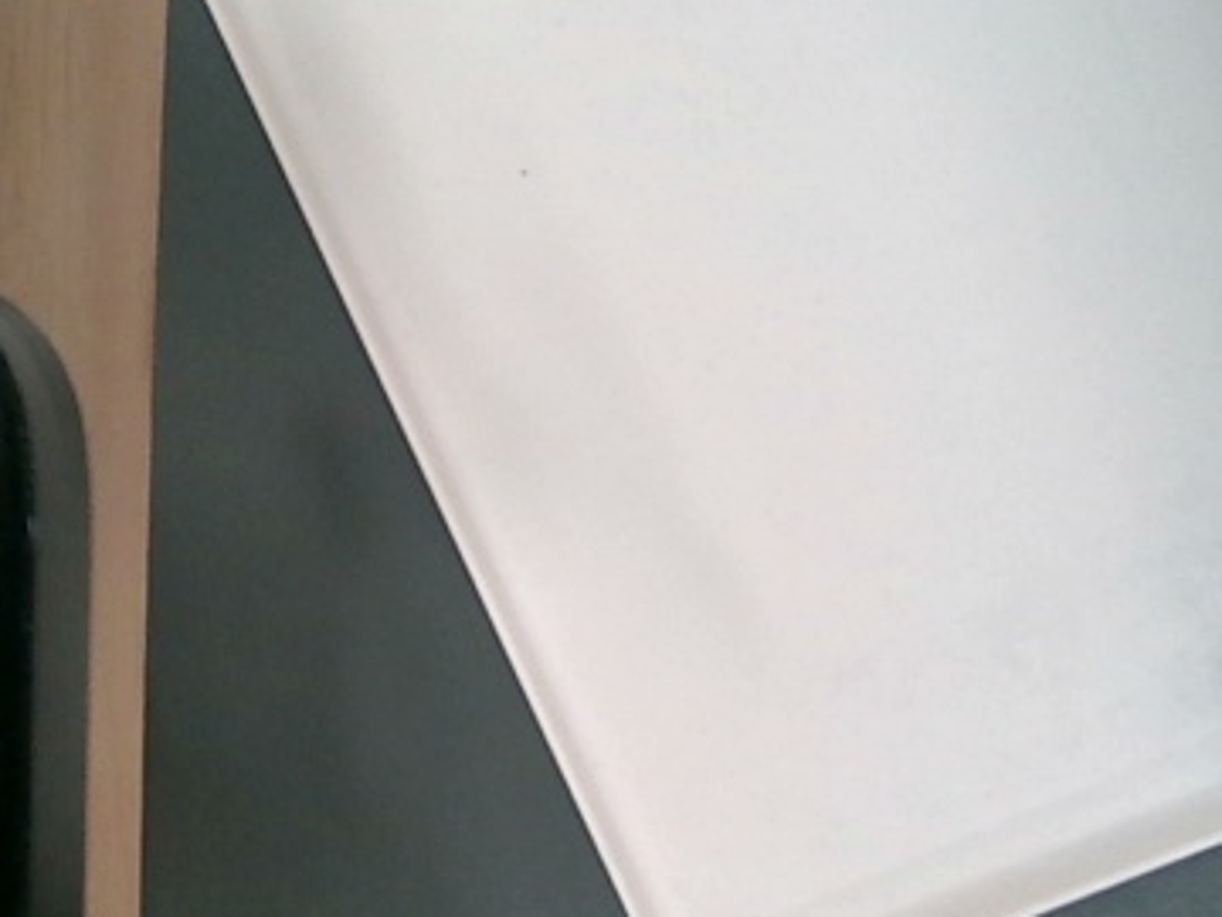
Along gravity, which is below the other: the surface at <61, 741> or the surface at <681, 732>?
surface at <681, 732>
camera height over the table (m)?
0.370
